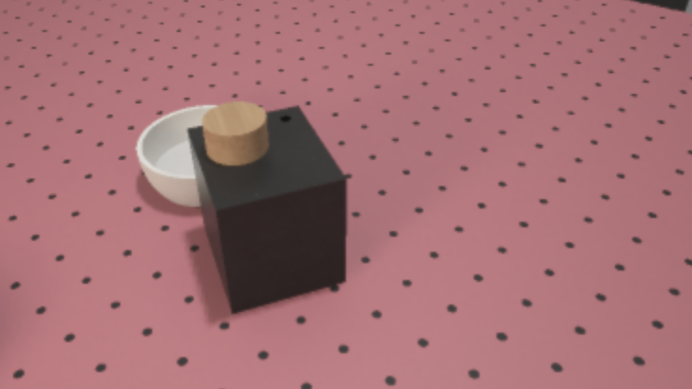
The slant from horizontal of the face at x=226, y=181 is 0°.
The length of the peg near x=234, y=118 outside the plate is 18 mm.
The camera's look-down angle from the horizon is 39°.
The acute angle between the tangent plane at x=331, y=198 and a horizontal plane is 90°.
